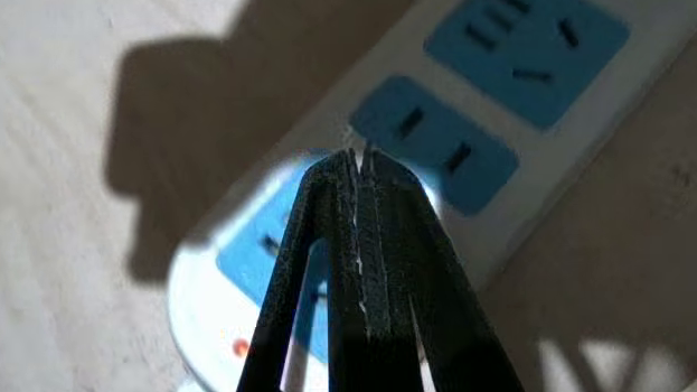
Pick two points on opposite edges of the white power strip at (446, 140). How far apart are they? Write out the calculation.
Actual span ≈ 5.5 cm
Endpoints: (356, 65), (537, 217)
Span in the image = √((537 − 356)² + (217 − 65)²) = 236 px
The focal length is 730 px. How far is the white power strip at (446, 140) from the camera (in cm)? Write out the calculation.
Distance from the camera = focal length × actual span ÷ span in the image = 730 × 5.5 ÷ 236 = 17.0 cm
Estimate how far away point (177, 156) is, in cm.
20.6
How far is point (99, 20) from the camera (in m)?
0.227
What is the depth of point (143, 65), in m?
0.218
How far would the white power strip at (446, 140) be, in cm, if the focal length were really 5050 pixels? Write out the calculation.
Distance from the camera = focal length × actual span ÷ span in the image = 5050 × 5.5 ÷ 236 = 117.7 cm
